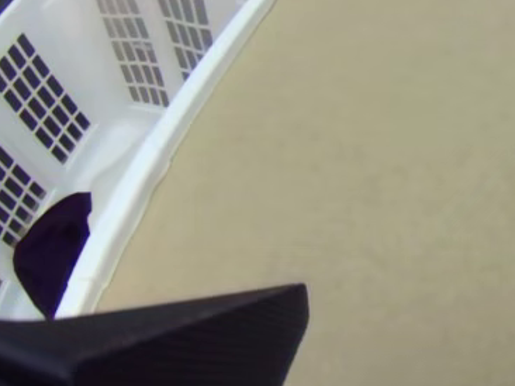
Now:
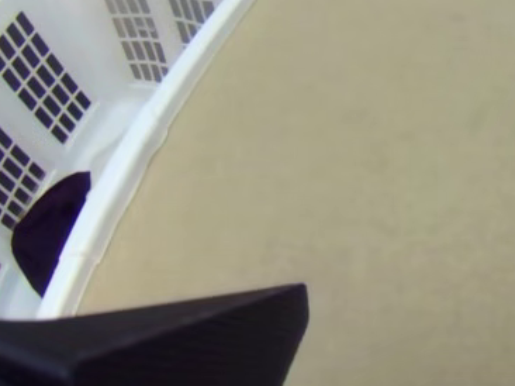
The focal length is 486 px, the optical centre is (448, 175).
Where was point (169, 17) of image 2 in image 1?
[168, 43]
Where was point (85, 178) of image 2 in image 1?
[86, 198]
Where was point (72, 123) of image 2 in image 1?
[72, 143]
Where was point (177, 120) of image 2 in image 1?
[180, 149]
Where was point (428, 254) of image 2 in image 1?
[417, 281]
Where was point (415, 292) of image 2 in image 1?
[405, 317]
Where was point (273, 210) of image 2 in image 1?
[272, 238]
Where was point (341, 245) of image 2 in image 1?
[335, 273]
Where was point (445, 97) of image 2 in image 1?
[434, 132]
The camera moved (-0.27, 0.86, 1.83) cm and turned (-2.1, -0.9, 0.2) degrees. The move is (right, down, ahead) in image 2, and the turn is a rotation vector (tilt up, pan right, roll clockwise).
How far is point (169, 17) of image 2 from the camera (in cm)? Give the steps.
Same point in image 1: (168, 43)
Lens distortion: too large to triangulate
Estimated depth ~ 49.4 cm
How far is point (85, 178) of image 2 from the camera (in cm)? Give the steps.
Same point in image 1: (86, 198)
Lens distortion: too large to triangulate
Estimated depth ~ 48.0 cm
